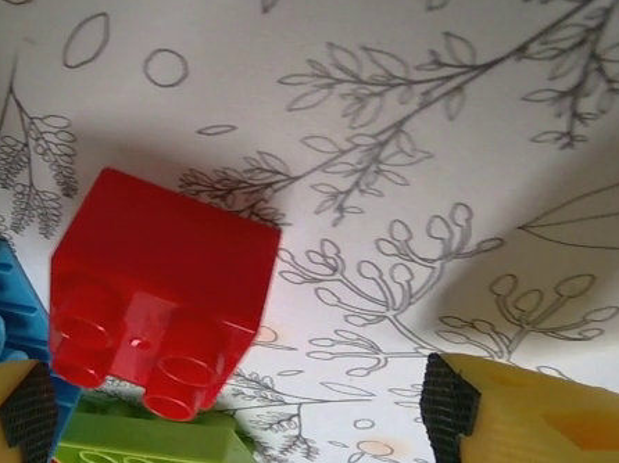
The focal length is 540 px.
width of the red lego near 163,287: 3.1 centimeters
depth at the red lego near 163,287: 7.7 centimeters
